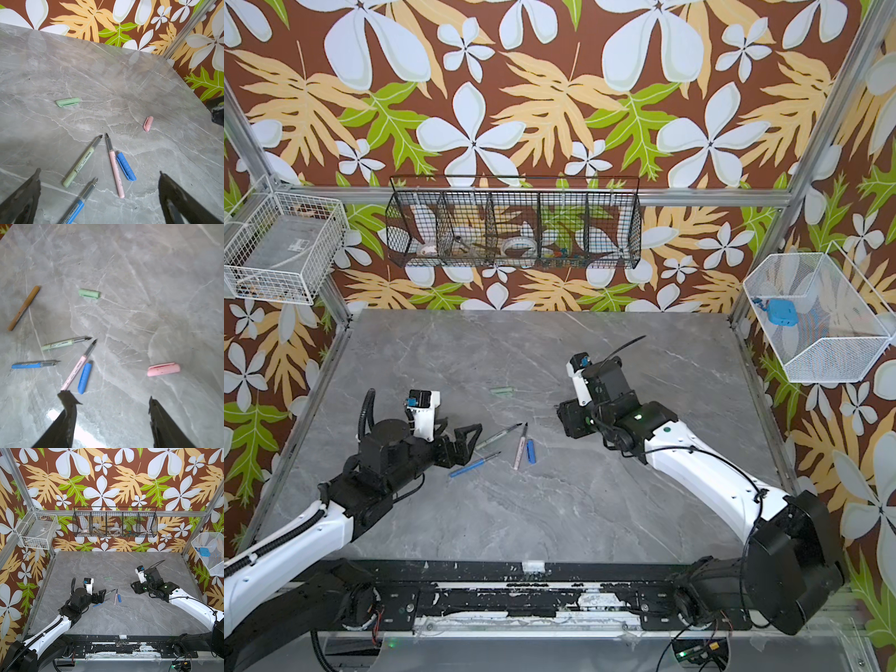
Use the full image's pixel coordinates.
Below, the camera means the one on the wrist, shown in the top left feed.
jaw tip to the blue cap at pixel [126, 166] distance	190 mm
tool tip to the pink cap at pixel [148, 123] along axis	245 mm
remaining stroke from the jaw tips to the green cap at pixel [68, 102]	220 mm
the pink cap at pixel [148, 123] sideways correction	Right by 145 mm
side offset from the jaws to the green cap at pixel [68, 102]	Left by 71 mm
